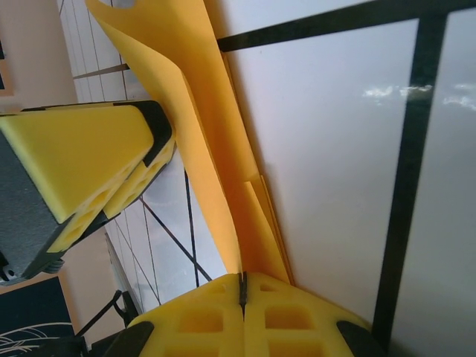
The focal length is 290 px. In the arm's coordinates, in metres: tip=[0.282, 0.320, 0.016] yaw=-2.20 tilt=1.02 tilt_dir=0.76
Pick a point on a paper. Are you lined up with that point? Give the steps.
Paper: pixel (201, 134)
Spot straight below the gripper: (264, 281)
Offset right in the picture ≈ -0.017 m
Offset up in the picture ≈ 0.047 m
Picture right, in the arm's axes = (cos(yaw), sin(yaw)) = (cos(-2.20), sin(-2.20)) = (-0.589, -0.808)
Picture up, in the arm's axes = (-sin(yaw), cos(yaw)) = (0.808, -0.589)
Move = offset right · picture right + offset up · picture up = -0.017 · (-0.589, -0.808) + 0.047 · (0.808, -0.589) = (0.048, -0.014) m
Target = tip + move = (0.282, 0.320) + (0.048, -0.014) = (0.330, 0.306) m
Distance to move = √(0.048² + (-0.014)²) = 0.050 m
Lined up (within 0.02 m)? 0.050 ≥ 0.02, so no
